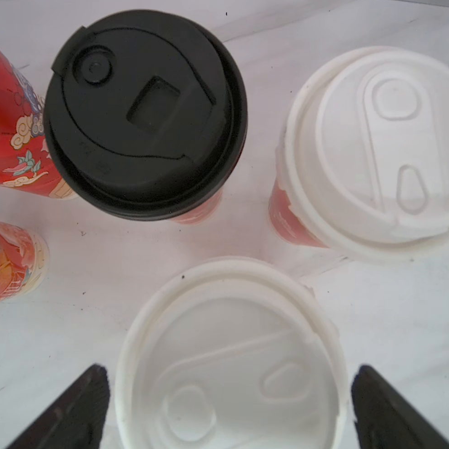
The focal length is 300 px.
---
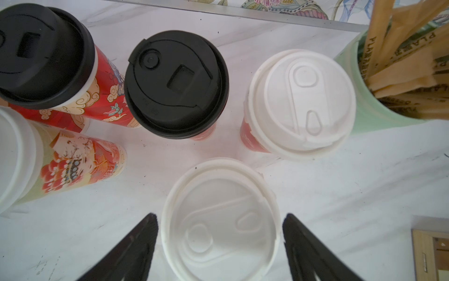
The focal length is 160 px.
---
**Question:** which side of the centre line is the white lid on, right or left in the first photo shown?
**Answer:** right

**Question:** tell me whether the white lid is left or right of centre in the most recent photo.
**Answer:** right

